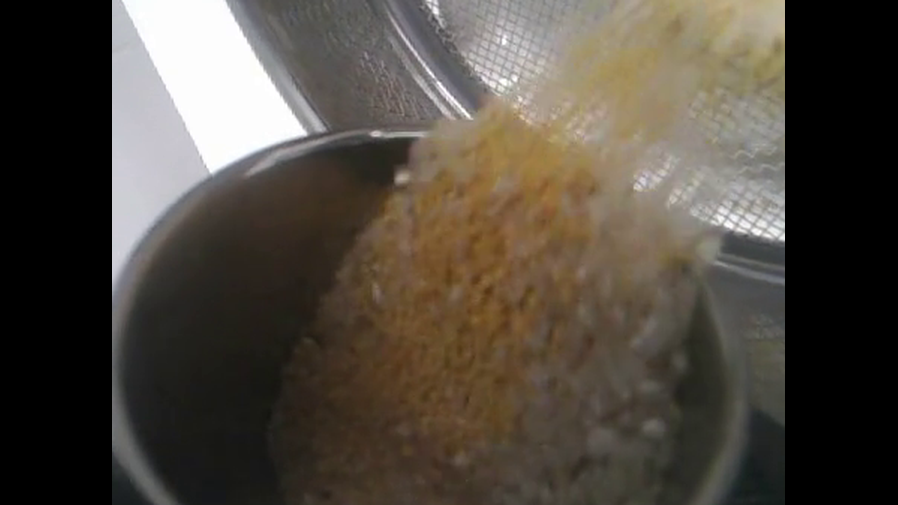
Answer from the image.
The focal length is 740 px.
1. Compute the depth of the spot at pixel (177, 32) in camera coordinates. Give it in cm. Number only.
34.0
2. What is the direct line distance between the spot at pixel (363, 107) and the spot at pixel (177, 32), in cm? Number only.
20.9
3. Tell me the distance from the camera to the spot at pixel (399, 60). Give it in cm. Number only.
18.5
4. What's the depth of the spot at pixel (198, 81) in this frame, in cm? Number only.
35.5
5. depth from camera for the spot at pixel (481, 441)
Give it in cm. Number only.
8.8
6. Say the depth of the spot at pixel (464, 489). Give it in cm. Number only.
8.0
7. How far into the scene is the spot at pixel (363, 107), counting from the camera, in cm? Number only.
17.6
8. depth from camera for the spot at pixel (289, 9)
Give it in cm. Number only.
16.5
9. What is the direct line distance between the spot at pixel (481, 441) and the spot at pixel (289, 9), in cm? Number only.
11.6
